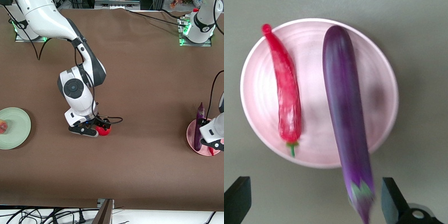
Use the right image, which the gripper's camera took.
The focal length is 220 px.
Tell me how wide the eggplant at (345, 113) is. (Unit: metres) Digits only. 0.036
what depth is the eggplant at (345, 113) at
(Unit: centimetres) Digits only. 24.0
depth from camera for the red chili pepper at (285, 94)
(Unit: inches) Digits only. 11.1
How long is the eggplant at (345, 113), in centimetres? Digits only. 24.1
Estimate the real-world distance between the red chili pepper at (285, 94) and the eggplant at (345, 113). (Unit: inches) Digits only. 3.5
